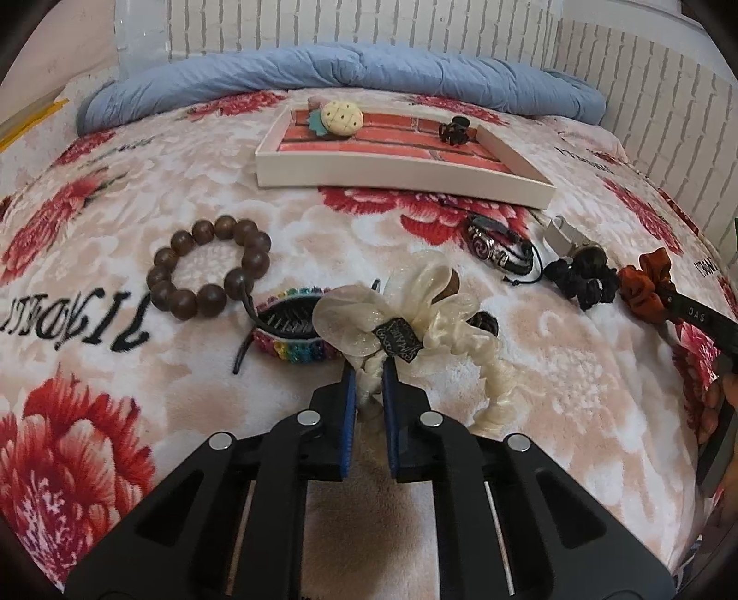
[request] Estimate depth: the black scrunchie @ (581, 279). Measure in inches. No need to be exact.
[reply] 7 inches
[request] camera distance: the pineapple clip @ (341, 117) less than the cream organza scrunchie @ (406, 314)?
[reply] no
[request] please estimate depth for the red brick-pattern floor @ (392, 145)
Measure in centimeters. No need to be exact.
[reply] 35 centimeters
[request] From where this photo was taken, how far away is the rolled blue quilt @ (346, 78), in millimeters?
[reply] 651 millimeters
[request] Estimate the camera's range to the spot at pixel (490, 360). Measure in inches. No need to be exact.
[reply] 4 inches
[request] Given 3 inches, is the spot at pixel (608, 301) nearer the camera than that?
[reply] no
